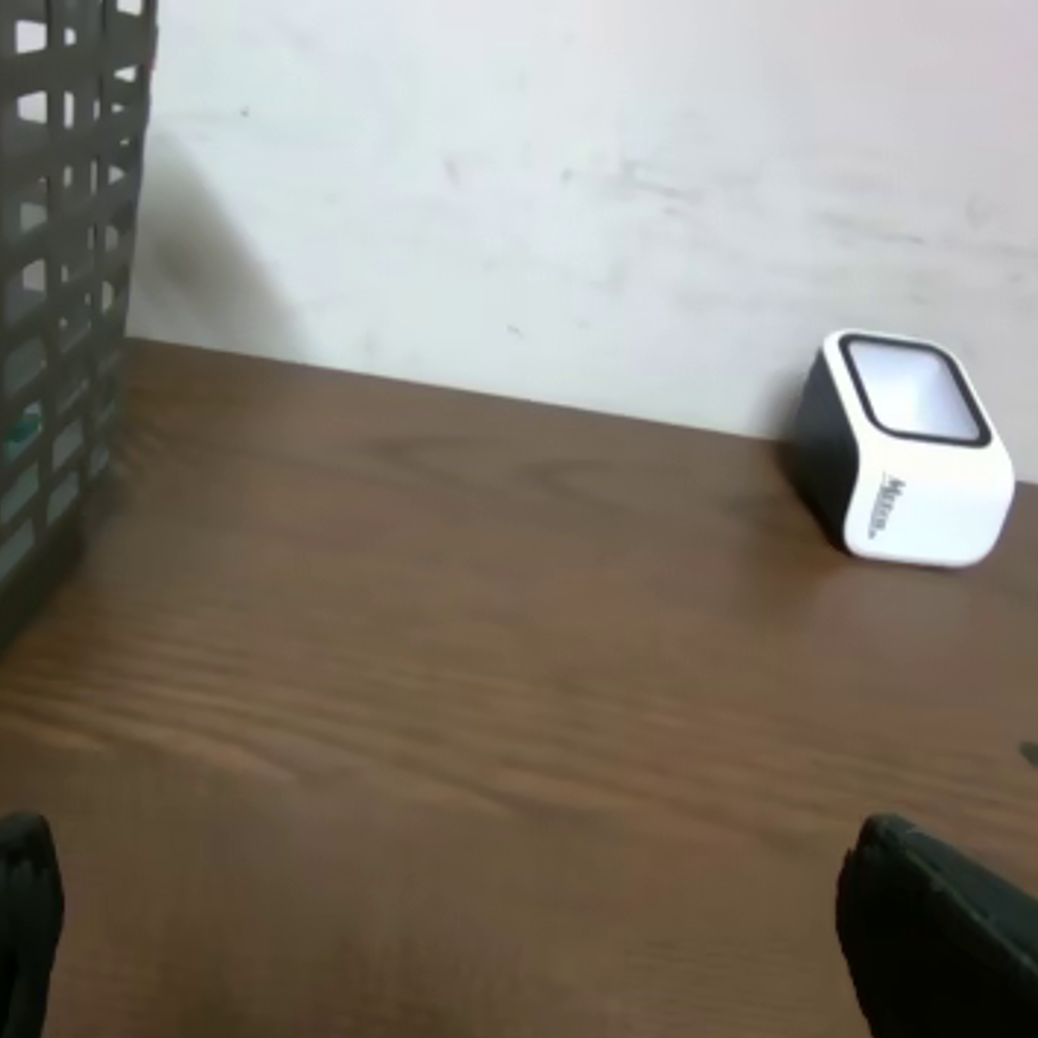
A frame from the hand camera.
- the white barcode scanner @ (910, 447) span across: 5.0 inches
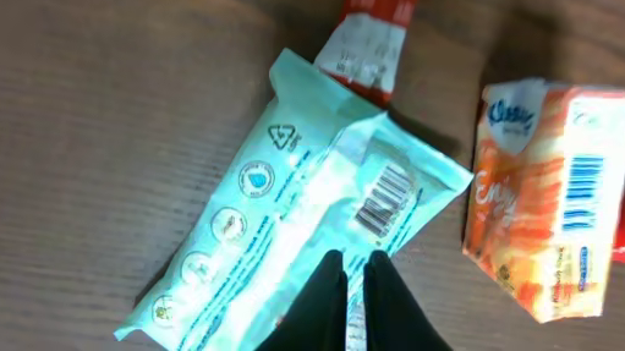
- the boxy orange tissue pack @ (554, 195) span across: 2.1 inches
